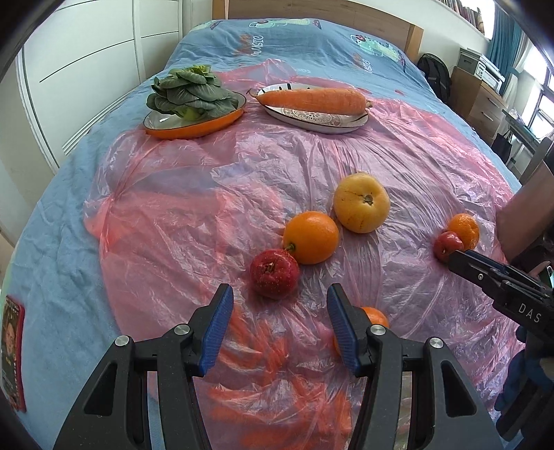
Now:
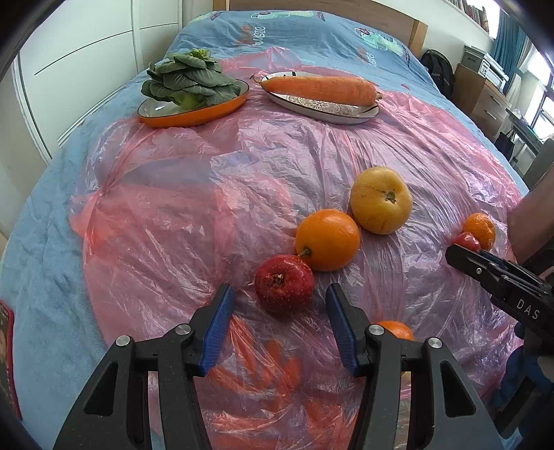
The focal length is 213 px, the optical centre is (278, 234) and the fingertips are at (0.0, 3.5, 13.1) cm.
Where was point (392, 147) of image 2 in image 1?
[378, 153]
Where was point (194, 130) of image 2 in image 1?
[196, 142]
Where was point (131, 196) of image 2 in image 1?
[142, 201]
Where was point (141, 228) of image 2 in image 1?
[151, 226]
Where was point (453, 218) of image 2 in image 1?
[436, 218]
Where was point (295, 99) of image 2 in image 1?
[288, 111]
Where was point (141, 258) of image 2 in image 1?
[152, 250]
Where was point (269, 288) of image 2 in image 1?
[262, 275]
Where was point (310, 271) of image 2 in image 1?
[295, 262]
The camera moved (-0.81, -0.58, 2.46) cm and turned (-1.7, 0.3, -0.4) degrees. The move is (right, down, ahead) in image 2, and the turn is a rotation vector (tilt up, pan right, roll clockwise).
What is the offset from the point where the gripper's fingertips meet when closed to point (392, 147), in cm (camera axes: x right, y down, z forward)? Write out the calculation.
Same point in image 1: (378, 153)
Lens distortion: too large to triangulate
Depth by eye: about 21.8 cm
Right of the camera: about 14.0 cm
Down from the camera: about -10.7 cm
From the fingertips = (right, down, depth) - fingertips = (14.0, -10.7, 21.8) - (0.0, 3.5, 13.1) = (14.0, -14.2, 8.7) cm
Between the fingers? no
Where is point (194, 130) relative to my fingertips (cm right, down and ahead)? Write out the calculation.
Same point in image 1: (196, 142)
Lens distortion: too large to triangulate
Depth by eye: about 21.1 cm
Right of the camera: about -9.6 cm
Down from the camera: about -12.0 cm
From the fingertips = (right, down, depth) - fingertips = (-9.6, -12.0, 21.1) - (0.0, 3.5, 13.1) = (-9.6, -15.5, 8.0) cm
Between the fingers? no
